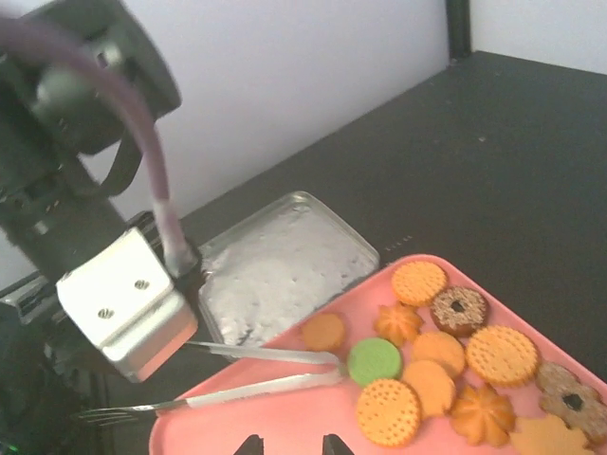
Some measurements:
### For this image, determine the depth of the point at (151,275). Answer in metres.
The point at (151,275) sits about 0.192 m away.

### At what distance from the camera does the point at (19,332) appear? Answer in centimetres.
Depth: 30.8 cm.

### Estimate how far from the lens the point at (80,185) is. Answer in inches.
8.0 in, roughly.

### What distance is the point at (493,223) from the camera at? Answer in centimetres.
I'd estimate 41.9 cm.

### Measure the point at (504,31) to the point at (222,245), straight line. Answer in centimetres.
It's about 56.4 cm.

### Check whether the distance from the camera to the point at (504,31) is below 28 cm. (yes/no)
no

